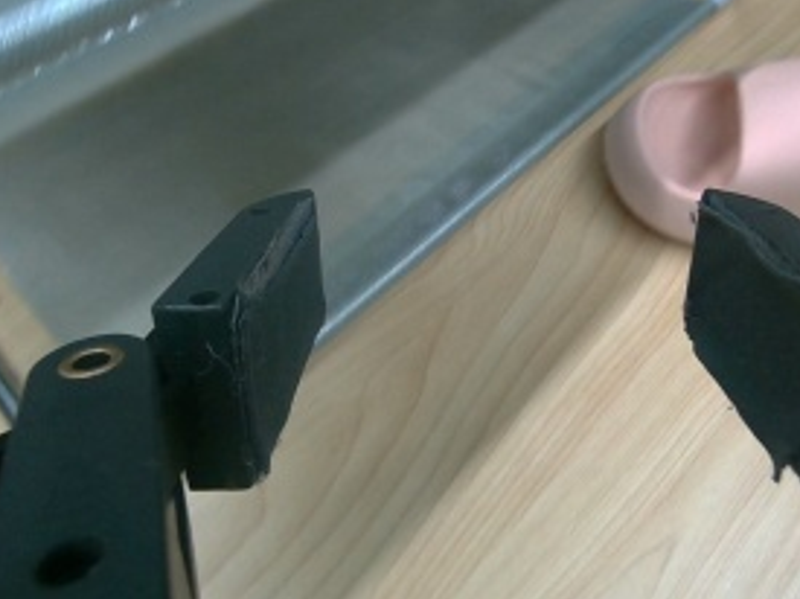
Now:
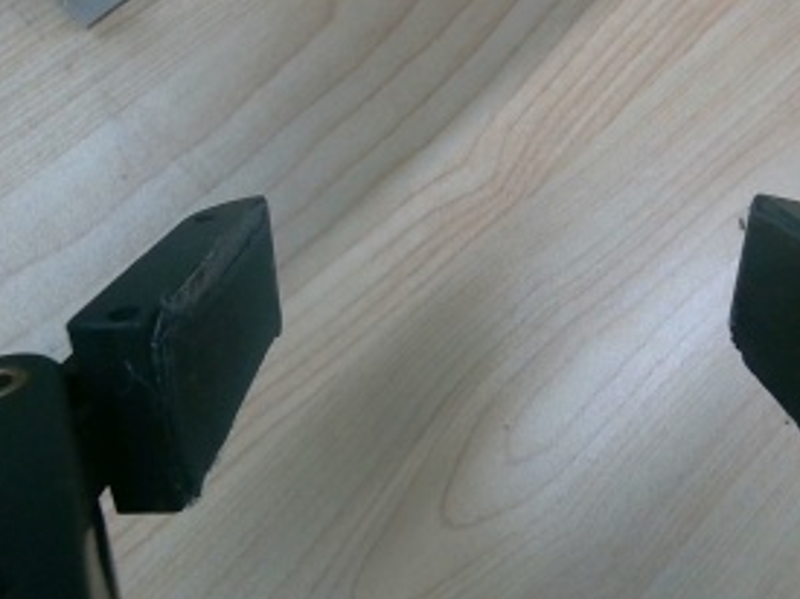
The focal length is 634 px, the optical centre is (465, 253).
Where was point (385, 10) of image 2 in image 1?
[299, 508]
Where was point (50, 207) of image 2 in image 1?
out of view
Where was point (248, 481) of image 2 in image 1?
out of view
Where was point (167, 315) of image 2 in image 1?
on the gripper
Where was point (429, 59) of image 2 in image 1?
[328, 546]
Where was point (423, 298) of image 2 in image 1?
out of view
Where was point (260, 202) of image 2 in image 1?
on the gripper
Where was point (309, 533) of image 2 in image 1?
out of view
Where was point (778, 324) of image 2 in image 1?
on the gripper
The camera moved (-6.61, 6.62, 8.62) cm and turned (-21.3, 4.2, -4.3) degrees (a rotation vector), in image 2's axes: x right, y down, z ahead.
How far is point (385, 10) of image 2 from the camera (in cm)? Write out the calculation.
In image 1: (299, 508)
Lens distortion: small
Without the rotation = (299, 508) rotated by (21.3, -4.2, 4.3) degrees = (252, 249)
Parallax in y = 249 - 10 = 239 px
Pixels from centre = 249 - 253 = -4 px
Depth = (focal length × move down - pixels from centre × move ahead) / parallax = (634 × 6.62 - (-4) × 8.62) / 239 = (4197.08 - (-34.48)) / 239 = 4231.56 / 239 = 17.7 cm
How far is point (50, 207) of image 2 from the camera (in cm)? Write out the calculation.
In image 1: out of view, so can't triangulate
Depth ≈ 15.2 cm
